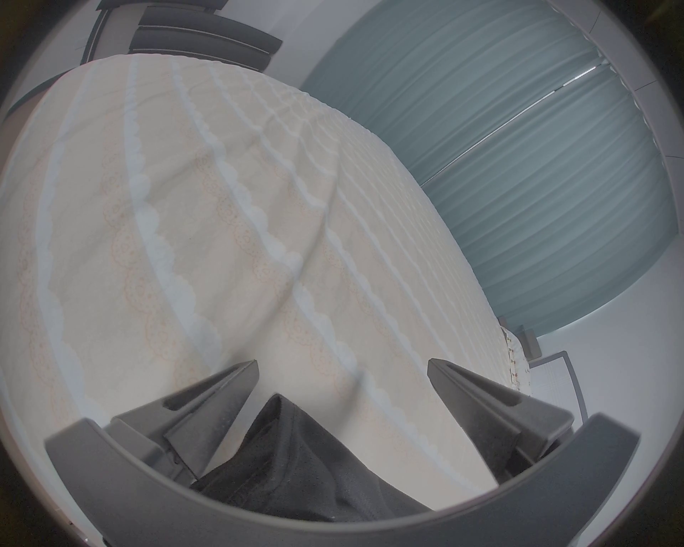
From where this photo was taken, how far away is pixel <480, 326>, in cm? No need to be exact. 53 centimeters
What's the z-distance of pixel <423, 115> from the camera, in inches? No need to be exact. 42 inches
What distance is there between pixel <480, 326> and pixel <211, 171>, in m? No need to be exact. 0.76 meters
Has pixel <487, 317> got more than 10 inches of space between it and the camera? Yes
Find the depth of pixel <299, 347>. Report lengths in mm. 120 millimeters
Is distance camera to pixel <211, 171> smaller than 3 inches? No
